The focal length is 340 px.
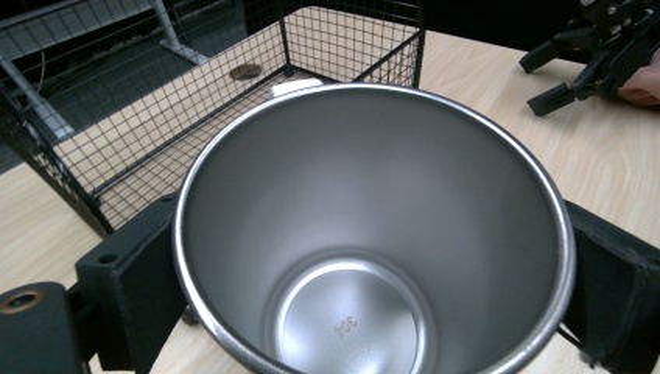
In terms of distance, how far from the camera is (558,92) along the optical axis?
1.188ft

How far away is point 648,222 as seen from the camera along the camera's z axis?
0.287 meters

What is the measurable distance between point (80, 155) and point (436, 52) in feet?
1.657

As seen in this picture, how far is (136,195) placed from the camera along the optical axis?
345 mm

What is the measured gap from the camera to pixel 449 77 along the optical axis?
1.526 feet

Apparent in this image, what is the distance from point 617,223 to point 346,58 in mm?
388

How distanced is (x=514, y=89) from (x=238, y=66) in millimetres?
395

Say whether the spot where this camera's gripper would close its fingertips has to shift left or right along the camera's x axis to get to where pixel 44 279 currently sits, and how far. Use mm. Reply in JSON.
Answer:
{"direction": "left", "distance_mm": 252}

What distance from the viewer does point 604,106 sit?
0.398 metres

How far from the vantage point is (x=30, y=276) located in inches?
11.29

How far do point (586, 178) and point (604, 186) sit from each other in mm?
16

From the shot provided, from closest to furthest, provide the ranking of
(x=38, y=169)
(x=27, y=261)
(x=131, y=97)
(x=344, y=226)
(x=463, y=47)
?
(x=344, y=226)
(x=38, y=169)
(x=27, y=261)
(x=463, y=47)
(x=131, y=97)

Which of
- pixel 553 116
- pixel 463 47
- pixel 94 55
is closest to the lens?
pixel 553 116

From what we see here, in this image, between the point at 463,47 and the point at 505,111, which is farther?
the point at 463,47

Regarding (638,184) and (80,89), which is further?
(80,89)

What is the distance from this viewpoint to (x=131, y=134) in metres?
0.419

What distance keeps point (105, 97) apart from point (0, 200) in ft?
5.245

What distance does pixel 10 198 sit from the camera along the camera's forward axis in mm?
353

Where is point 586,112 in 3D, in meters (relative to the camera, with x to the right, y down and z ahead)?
(0.300, -0.087, 0.393)

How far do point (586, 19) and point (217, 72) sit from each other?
0.492 metres

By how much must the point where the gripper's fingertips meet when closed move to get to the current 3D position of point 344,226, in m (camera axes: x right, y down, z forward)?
(-0.004, 0.006, 0.005)

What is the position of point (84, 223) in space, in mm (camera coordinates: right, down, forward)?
(-237, 35, 324)

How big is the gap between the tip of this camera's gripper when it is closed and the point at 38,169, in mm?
279

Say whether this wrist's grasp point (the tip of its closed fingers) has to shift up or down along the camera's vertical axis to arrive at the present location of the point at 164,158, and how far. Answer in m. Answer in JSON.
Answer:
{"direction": "up", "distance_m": 0.040}

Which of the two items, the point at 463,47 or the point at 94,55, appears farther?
the point at 94,55

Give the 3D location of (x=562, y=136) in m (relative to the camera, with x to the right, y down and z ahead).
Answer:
(0.255, -0.056, 0.368)

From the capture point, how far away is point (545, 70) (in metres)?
0.462
